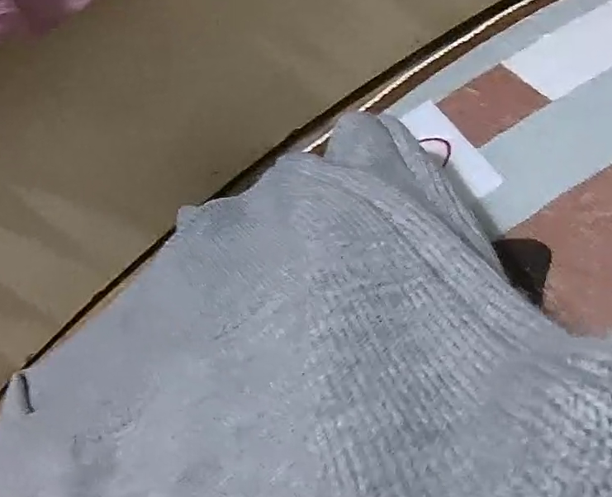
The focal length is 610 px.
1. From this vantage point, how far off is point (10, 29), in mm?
315 millimeters
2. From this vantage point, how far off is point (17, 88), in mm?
385 millimeters
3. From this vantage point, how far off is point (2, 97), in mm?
386 millimeters
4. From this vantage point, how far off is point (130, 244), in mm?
462 millimeters
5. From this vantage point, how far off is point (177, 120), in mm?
415 millimeters
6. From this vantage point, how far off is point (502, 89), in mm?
309 millimeters
